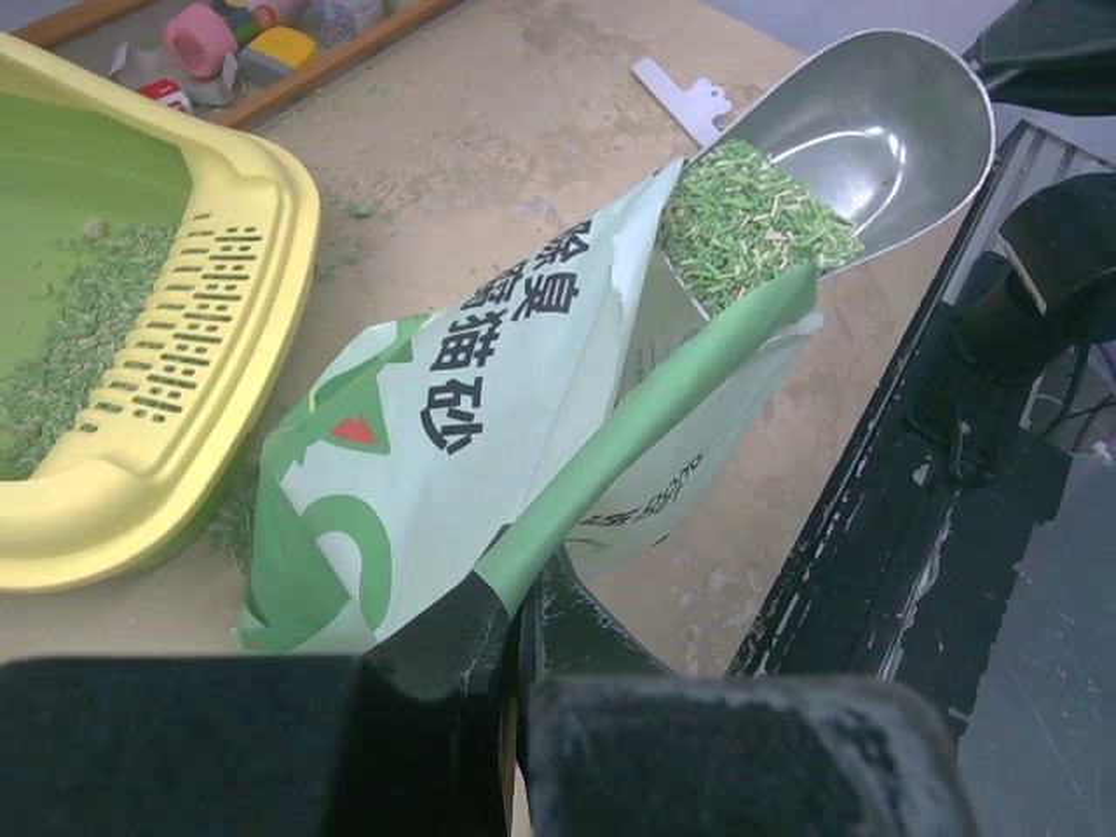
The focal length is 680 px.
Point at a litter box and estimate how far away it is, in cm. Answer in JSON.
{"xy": [126, 487], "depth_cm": 27.9}
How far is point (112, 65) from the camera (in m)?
0.498
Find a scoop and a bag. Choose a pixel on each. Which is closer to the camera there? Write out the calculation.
Scoop: at (881, 122), depth ≈ 28.1 cm
Bag: at (447, 414), depth ≈ 23.8 cm
Depths: 23.8 < 28.1
Answer: bag
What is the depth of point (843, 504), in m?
0.429
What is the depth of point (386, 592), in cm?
22.0
